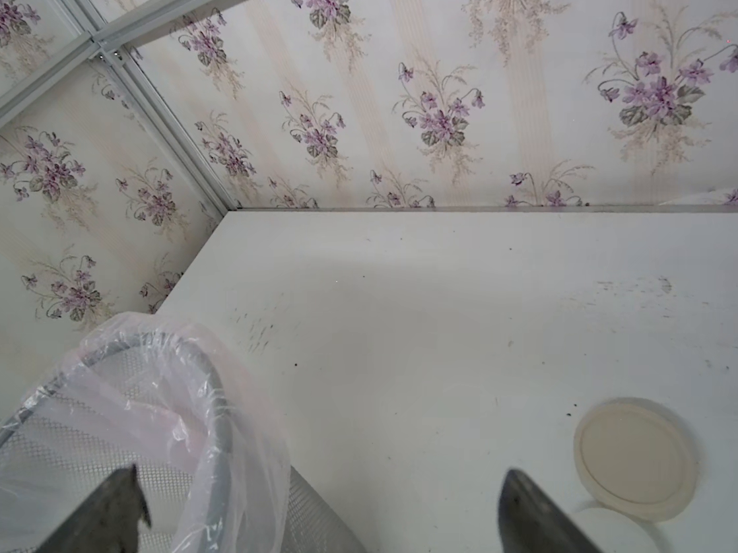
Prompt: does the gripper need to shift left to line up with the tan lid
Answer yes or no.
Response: No.

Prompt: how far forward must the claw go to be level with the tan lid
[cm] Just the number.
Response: 19.2

